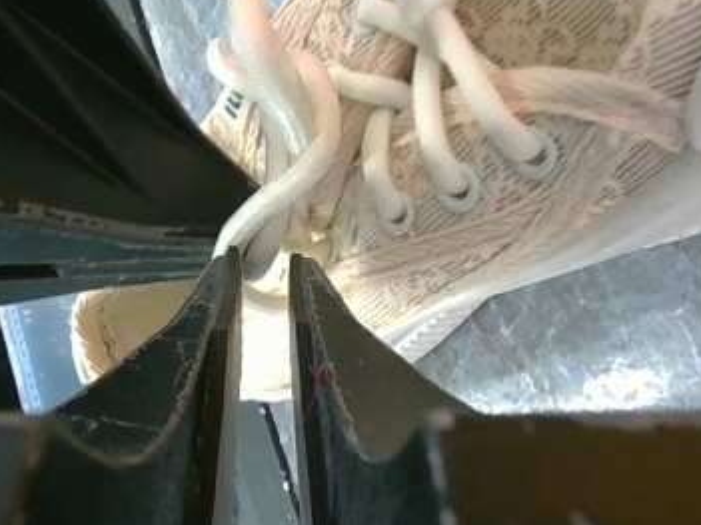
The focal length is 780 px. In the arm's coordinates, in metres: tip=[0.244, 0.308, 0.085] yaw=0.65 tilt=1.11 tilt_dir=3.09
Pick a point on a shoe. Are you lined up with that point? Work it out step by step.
Shoe: pixel (596, 20)
Where the gripper would land if lowered straight down: (266, 276)
Offset right in the image ≈ 0.038 m
Offset up in the image ≈ 0.048 m
Image right, in the arm's axes = (cos(yaw), sin(yaw)) = (cos(0.65), sin(0.65)) = (0.796, 0.605)
Image up, in the arm's axes = (-sin(yaw), cos(yaw)) = (-0.605, 0.796)
Move = offset right × image right + offset up × image up = 0.038 × (0.796, 0.605) + 0.048 × (-0.605, 0.796) = (0.001, 0.061) m
Target = tip + move = (0.244, 0.308) + (0.001, 0.061) = (0.245, 0.369) m
Length of the move = √(0.001² + 0.061²) = 0.061 m
Lined up (within 0.02 m)? 0.061 ≥ 0.02, so no
